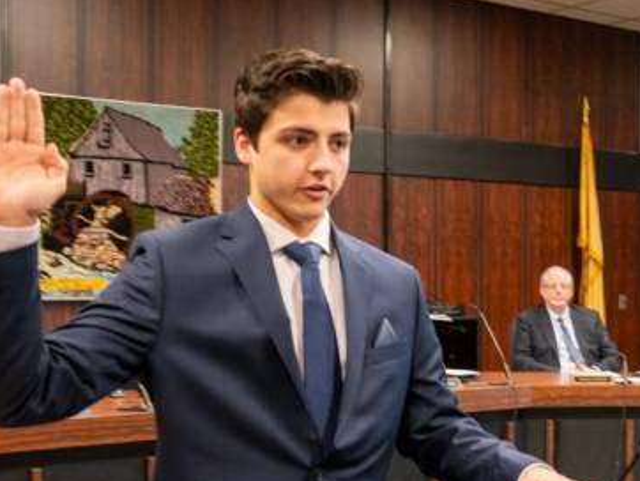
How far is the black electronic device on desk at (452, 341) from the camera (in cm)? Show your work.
Opposite edges: (455, 306), (455, 370)
Real size ≈ 35.4 cm
Size in the image = 370 - 306 = 64 px
Focal length ≈ 1110 px
Distance = focal length · real size / size in the image = 1110 · 35.4 / 64 = 614.0 cm
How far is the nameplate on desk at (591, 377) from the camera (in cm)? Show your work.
Opposite edges: (572, 376), (614, 377)
Real size ≈ 21.5 cm
Size in the image = √((614 - 572)² + (377 - 376)²) = 42 px
Distance = focal length · real size / size in the image = 1110 · 21.5 / 42 = 568.2 cm
